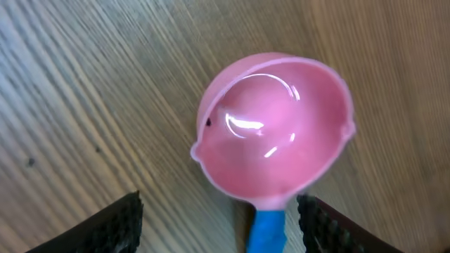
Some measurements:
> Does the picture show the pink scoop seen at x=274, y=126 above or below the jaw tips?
above
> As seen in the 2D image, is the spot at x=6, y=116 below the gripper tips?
no
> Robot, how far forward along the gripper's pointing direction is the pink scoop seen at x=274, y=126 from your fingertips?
approx. 4.8cm
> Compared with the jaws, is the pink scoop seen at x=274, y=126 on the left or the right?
right
